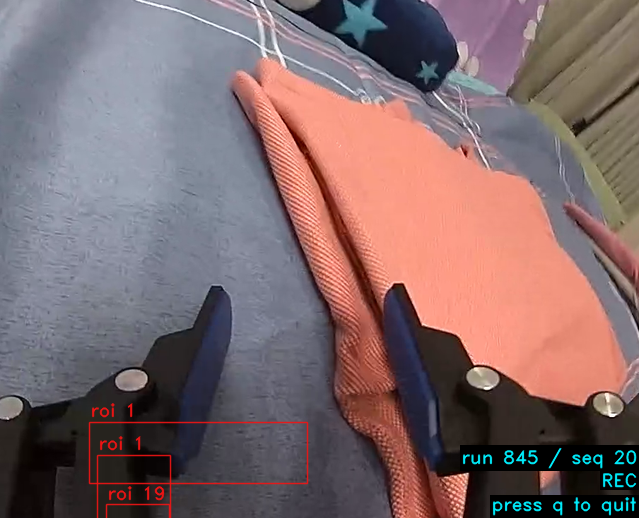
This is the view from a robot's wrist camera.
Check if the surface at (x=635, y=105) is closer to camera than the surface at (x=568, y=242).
nope
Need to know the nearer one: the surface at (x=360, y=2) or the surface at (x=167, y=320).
The surface at (x=167, y=320), by the look of it.
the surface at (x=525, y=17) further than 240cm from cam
nope
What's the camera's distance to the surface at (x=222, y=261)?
The camera is 14.2cm from the surface at (x=222, y=261).
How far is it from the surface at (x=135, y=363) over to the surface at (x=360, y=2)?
Just about 40.7cm.
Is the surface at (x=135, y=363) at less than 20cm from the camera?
yep
